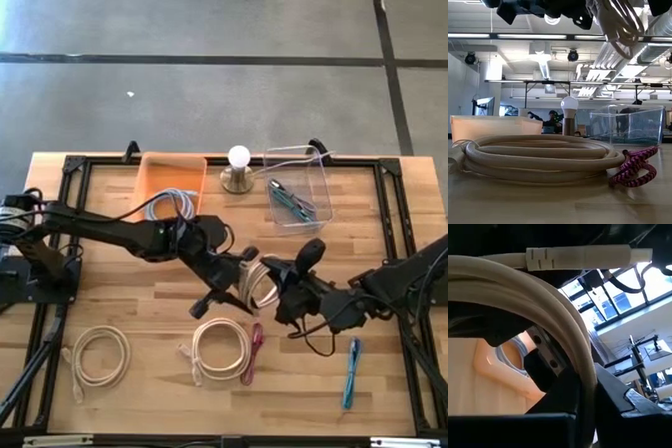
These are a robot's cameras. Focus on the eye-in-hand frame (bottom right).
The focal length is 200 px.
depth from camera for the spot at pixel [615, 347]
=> Around 16 ft.
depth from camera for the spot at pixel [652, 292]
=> Around 15 ft.
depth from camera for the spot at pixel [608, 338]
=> Around 16 ft.
